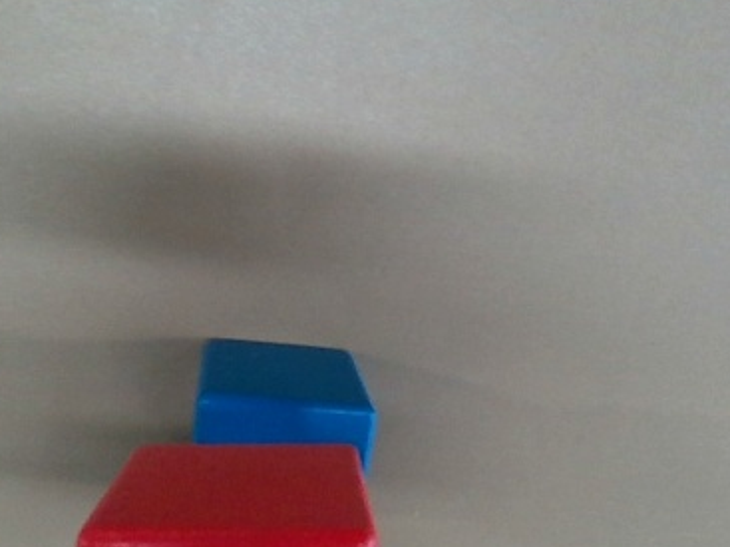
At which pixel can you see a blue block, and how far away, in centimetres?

(285, 394), 21.2cm

